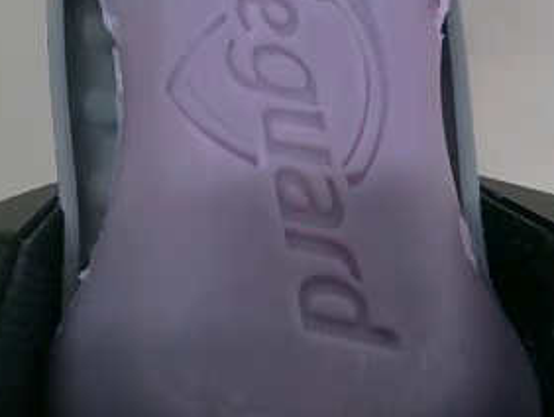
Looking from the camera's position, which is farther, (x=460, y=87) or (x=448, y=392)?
(x=460, y=87)

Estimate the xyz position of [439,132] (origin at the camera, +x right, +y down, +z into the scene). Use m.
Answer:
(0.016, -0.008, 0.080)

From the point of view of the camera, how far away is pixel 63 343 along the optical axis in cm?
7.4

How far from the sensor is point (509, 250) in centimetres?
8.4

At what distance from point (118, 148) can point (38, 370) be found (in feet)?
0.08

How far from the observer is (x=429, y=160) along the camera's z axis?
7.8 cm

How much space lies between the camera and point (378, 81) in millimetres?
78

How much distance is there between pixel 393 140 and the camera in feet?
0.25

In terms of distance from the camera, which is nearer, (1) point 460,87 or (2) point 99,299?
(2) point 99,299

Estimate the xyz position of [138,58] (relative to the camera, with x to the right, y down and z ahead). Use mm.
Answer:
(-15, -16, 79)

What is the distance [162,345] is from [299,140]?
0.078ft

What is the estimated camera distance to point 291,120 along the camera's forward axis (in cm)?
7.6

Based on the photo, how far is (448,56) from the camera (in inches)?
3.64

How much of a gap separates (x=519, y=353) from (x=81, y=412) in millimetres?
42

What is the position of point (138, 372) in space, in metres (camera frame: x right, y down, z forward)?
(-0.013, 0.015, 0.069)

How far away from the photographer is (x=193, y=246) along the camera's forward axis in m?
0.07

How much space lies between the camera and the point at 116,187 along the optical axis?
7.7 cm

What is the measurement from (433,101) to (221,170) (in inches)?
0.93
